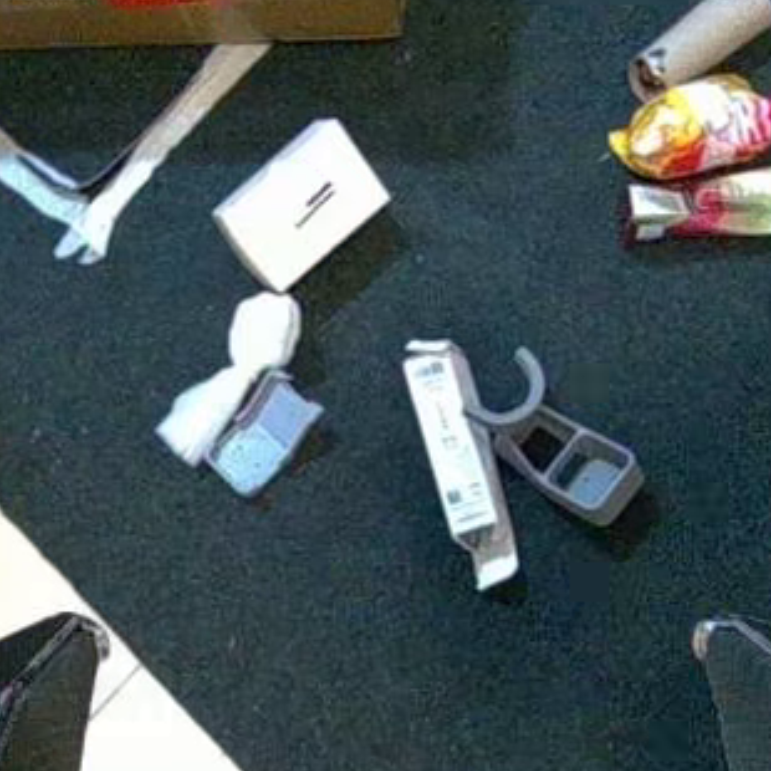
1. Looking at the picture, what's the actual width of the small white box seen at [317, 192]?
7.3 centimetres.
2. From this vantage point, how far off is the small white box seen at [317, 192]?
67.9 centimetres.
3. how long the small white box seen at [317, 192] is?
10.6 centimetres.
